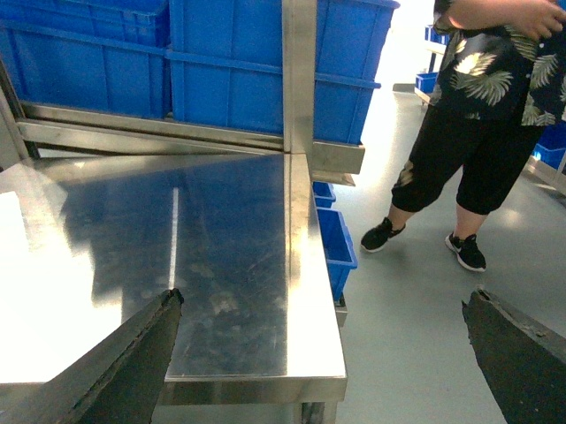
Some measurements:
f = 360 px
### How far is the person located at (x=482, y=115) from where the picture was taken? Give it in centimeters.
The estimated depth of the person located at (x=482, y=115) from the camera is 128.1 centimeters.

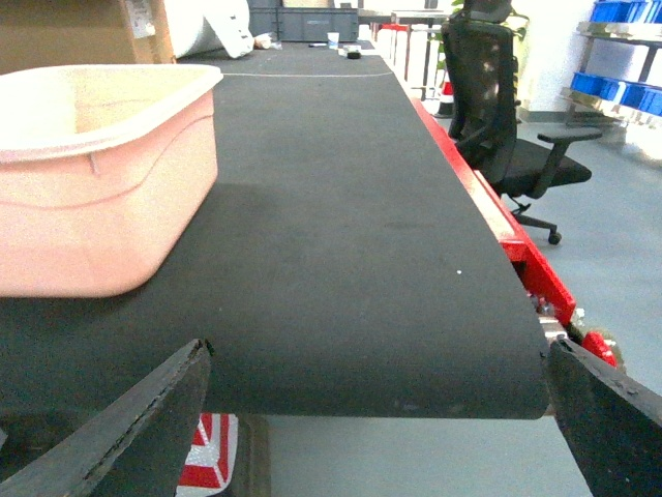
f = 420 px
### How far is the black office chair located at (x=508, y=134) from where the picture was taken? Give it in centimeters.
The estimated depth of the black office chair located at (x=508, y=134) from the camera is 157.9 centimeters.

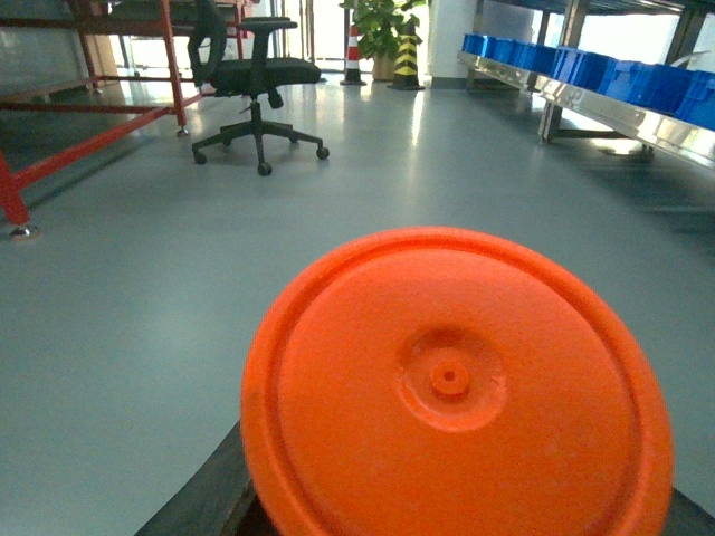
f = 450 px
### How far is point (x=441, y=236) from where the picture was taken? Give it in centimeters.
The estimated depth of point (x=441, y=236) from the camera is 6.9 centimeters.

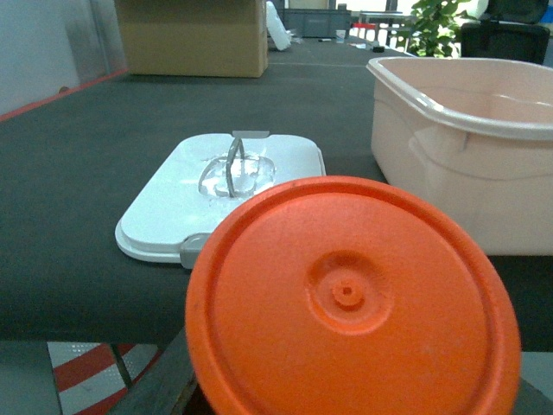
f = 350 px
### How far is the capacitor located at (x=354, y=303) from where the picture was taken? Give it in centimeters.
The estimated depth of the capacitor located at (x=354, y=303) from the camera is 6.5 centimeters.

